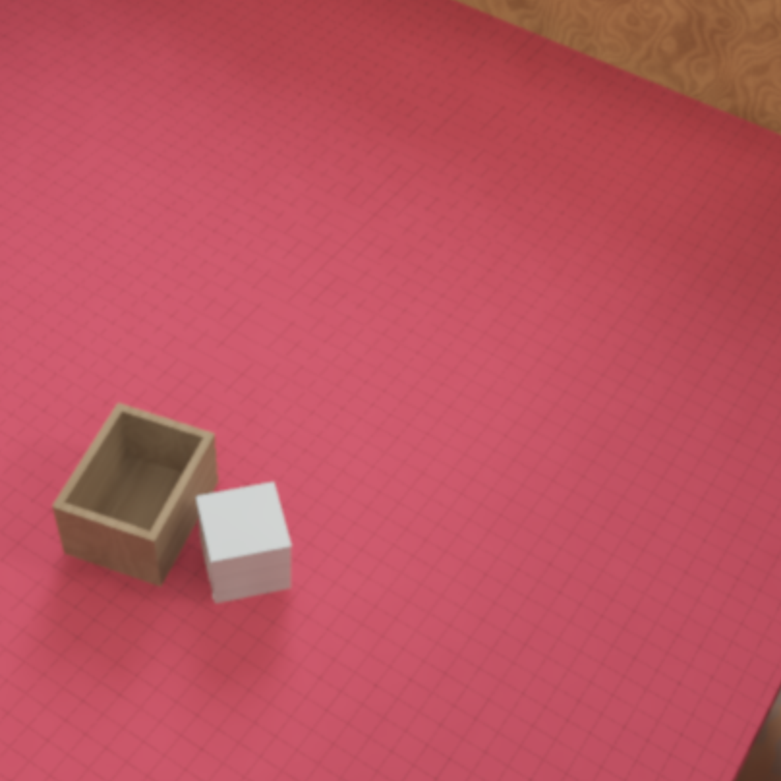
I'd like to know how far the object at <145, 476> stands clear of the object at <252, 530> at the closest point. 0.3 inches
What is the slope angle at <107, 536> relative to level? 89 degrees
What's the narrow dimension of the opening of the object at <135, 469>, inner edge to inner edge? 2.1 inches
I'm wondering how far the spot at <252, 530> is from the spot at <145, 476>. 4.0 inches
